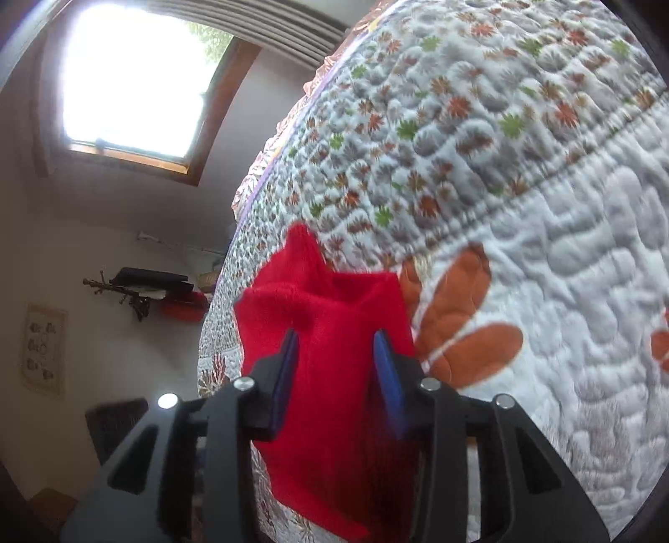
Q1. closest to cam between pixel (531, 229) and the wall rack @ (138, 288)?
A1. Pixel (531, 229).

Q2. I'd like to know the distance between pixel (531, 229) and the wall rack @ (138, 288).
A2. Roughly 239.5 cm.

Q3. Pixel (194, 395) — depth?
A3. Roughly 195.9 cm.

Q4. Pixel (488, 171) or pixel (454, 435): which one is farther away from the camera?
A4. Pixel (488, 171).

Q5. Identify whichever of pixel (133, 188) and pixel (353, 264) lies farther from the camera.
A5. Pixel (133, 188).

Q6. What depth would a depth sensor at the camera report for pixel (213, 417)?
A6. Roughly 6.2 cm.

